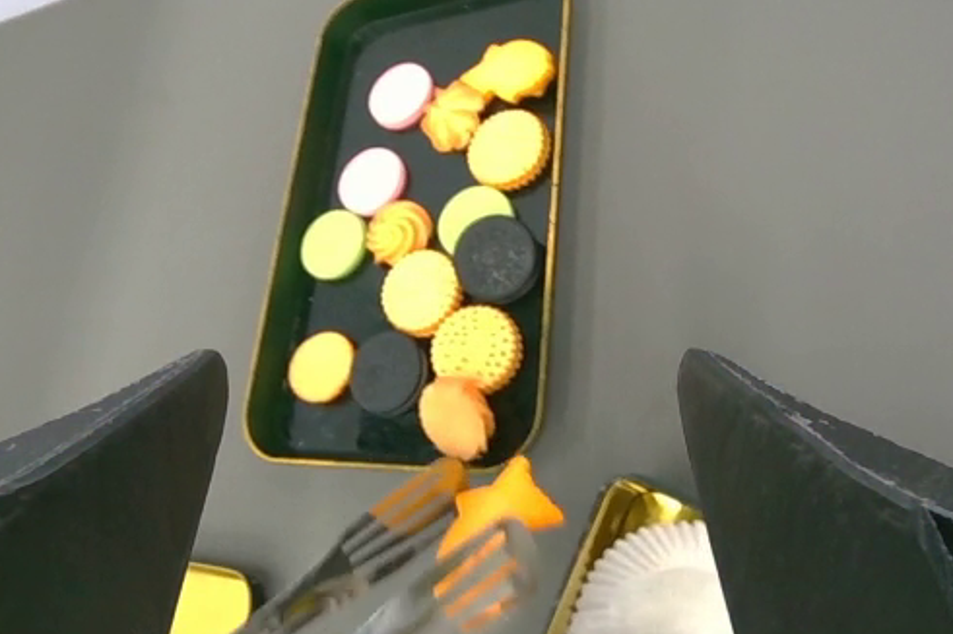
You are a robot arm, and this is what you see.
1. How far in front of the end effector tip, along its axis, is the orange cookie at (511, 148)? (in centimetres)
24.0 cm
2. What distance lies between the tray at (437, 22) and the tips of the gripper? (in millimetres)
400 mm
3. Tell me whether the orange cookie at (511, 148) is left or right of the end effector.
right
